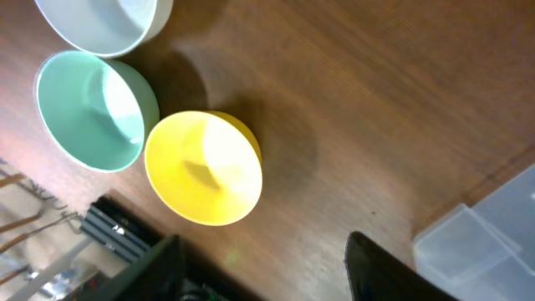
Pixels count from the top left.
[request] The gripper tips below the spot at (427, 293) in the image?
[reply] No.
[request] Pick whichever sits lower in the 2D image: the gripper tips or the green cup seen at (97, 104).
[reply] The gripper tips are lower in the 2D image.
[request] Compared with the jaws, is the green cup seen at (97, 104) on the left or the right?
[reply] Left for the green cup seen at (97, 104).
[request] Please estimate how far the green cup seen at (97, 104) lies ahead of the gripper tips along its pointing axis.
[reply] About 22.6 cm, forward only.
